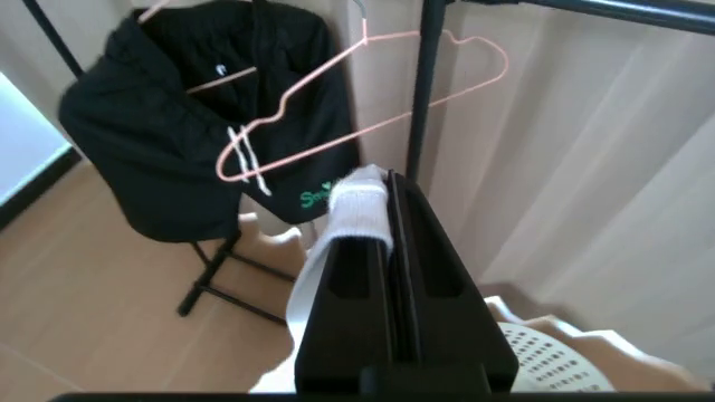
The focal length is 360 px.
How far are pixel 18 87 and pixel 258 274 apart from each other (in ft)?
4.315

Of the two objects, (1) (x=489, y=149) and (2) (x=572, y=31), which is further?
(1) (x=489, y=149)

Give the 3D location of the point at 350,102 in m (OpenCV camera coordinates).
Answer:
(-0.013, -0.213, 0.785)

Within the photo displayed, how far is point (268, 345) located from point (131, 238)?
80.8 centimetres

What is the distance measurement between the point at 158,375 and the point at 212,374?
194mm

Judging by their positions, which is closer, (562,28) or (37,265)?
(562,28)

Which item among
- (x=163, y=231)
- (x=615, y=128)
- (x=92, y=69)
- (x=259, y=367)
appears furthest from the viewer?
(x=259, y=367)

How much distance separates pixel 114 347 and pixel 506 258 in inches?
55.14

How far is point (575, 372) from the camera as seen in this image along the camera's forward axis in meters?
0.989

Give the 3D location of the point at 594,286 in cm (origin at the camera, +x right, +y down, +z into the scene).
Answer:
(67.1, 23.9, 102.3)

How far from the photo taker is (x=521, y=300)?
1.274 meters

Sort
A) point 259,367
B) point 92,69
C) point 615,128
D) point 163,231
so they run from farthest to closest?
point 259,367, point 163,231, point 615,128, point 92,69

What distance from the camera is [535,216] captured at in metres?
0.895

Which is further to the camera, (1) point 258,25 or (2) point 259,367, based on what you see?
(2) point 259,367

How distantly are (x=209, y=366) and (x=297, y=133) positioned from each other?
0.975 meters

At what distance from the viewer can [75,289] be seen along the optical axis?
4.789 ft

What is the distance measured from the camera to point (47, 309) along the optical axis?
1414mm

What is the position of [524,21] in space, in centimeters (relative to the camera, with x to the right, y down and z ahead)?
(26.7, -28.6, 57.7)

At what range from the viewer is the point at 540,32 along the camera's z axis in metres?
0.594

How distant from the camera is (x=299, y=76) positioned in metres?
0.628

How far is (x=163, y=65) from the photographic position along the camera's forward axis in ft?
1.733

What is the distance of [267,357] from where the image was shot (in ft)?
4.212

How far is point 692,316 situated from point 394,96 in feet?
3.181
